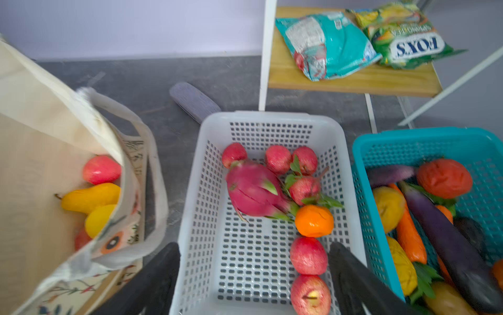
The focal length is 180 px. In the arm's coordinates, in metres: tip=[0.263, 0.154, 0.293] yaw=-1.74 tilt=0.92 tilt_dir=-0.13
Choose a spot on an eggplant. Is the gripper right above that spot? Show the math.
Eggplant: pixel (385, 175)
Going straight down, the gripper lands at: (259, 245)
Gap right in the image ≈ 0.255 m
Gap up in the image ≈ 0.116 m
Image right, in the arm's axes = (cos(yaw), sin(yaw)) = (cos(-1.74), sin(-1.74)) = (-0.168, -0.986)
Image up, in the arm's axes = (-sin(yaw), cos(yaw)) = (0.986, -0.168)
Move = gap right × image right + gap up × image up = 0.255 × (-0.168, -0.986) + 0.116 × (0.986, -0.168) = (0.072, -0.271) m
Goal = tip + move = (0.263, 0.154) + (0.072, -0.271) = (0.335, -0.117) m
Length of the move = √(0.072² + (-0.271)²) = 0.280 m
Lined up (within 0.02 m)? 0.280 ≥ 0.02, so no
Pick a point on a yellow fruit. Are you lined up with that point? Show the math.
Yellow fruit: pixel (97, 220)
Going straight down, the gripper lands at: (259, 245)
Gap right in the image ≈ -0.267 m
Gap up in the image ≈ 0.038 m
Image right, in the arm's axes = (cos(yaw), sin(yaw)) = (cos(-1.74), sin(-1.74)) = (-0.168, -0.986)
Image up, in the arm's axes = (-sin(yaw), cos(yaw)) = (0.986, -0.168)
Move = gap right × image right + gap up × image up = -0.267 × (-0.168, -0.986) + 0.038 × (0.986, -0.168) = (0.082, 0.257) m
Goal = tip + move = (0.263, 0.154) + (0.082, 0.257) = (0.345, 0.411) m
Length of the move = √(0.082² + 0.257²) = 0.270 m
Lined up (within 0.02 m)? 0.270 ≥ 0.02, so no
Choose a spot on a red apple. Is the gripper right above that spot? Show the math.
Red apple: pixel (310, 293)
Going straight down, the gripper lands at: (259, 245)
Gap right in the image ≈ 0.078 m
Gap up in the image ≈ -0.062 m
Image right, in the arm's axes = (cos(yaw), sin(yaw)) = (cos(-1.74), sin(-1.74)) = (-0.168, -0.986)
Image up, in the arm's axes = (-sin(yaw), cos(yaw)) = (0.986, -0.168)
Move = gap right × image right + gap up × image up = 0.078 × (-0.168, -0.986) + (-0.062) × (0.986, -0.168) = (-0.074, -0.066) m
Goal = tip + move = (0.263, 0.154) + (-0.074, -0.066) = (0.189, 0.088) m
Length of the move = √((-0.074)² + (-0.066)²) = 0.099 m
Lined up (within 0.02 m)? 0.099 ≥ 0.02, so no
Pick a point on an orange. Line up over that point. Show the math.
Orange: pixel (313, 218)
Going straight down, the gripper lands at: (259, 245)
Gap right in the image ≈ 0.088 m
Gap up in the image ≈ 0.036 m
Image right, in the arm's axes = (cos(yaw), sin(yaw)) = (cos(-1.74), sin(-1.74)) = (-0.168, -0.986)
Image up, in the arm's axes = (-sin(yaw), cos(yaw)) = (0.986, -0.168)
Move = gap right × image right + gap up × image up = 0.088 × (-0.168, -0.986) + 0.036 × (0.986, -0.168) = (0.021, -0.093) m
Goal = tip + move = (0.263, 0.154) + (0.021, -0.093) = (0.284, 0.061) m
Length of the move = √(0.021² + (-0.093)²) = 0.095 m
Lined up before moving (within 0.02 m)? 0.095 ≥ 0.02, so no
